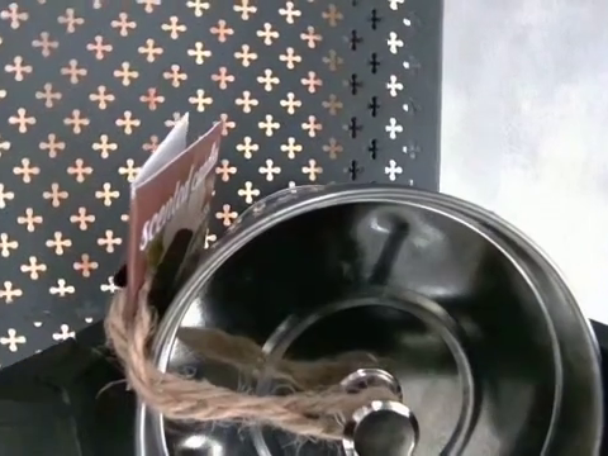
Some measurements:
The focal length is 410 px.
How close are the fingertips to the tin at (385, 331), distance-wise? 2.0 centimetres
